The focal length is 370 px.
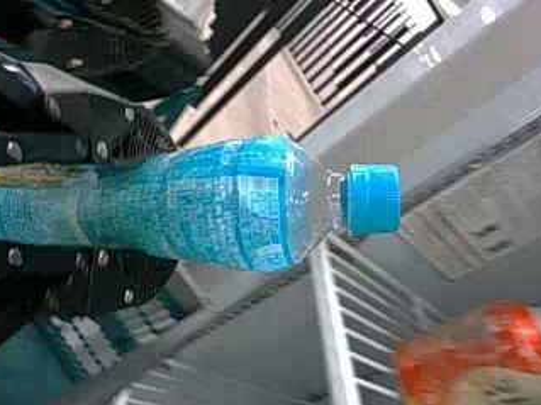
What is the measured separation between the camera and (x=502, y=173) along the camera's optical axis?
0.293 metres

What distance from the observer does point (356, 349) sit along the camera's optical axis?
25.6 cm

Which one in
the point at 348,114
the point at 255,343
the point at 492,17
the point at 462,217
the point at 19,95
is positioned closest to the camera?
the point at 19,95

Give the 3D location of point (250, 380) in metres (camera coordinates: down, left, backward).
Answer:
(0.257, 0.029, -0.532)

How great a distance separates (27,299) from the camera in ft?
0.402

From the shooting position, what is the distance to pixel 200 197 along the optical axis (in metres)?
0.129

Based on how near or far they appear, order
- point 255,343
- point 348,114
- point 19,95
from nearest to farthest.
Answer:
point 19,95
point 348,114
point 255,343

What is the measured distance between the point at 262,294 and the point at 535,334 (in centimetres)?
24.4

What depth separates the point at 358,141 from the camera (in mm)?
269

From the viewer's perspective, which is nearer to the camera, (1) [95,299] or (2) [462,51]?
(1) [95,299]

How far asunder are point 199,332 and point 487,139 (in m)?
0.357

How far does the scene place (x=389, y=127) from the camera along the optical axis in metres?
0.262

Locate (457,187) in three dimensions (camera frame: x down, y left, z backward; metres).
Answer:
(-0.013, -0.157, -0.300)

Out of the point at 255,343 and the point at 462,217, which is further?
the point at 255,343

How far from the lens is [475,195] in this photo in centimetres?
30.8

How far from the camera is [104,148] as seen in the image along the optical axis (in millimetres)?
136

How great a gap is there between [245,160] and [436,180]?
8.70 inches

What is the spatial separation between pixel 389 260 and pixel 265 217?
27.3 cm

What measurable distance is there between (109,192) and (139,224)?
2.3cm

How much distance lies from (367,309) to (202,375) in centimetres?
28.9

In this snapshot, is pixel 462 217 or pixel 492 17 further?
pixel 462 217

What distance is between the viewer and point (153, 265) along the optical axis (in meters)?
0.163

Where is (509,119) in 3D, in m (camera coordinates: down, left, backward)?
(-0.061, -0.175, -0.259)
